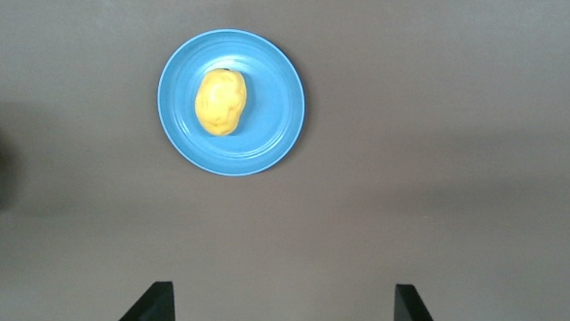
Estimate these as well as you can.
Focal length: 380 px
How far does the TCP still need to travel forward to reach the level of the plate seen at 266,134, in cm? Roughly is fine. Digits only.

38

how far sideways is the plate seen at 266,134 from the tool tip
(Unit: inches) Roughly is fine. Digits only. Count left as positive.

+2

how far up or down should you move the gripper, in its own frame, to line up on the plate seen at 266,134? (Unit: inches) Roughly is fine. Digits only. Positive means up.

+2

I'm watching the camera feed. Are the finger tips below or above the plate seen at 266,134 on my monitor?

below

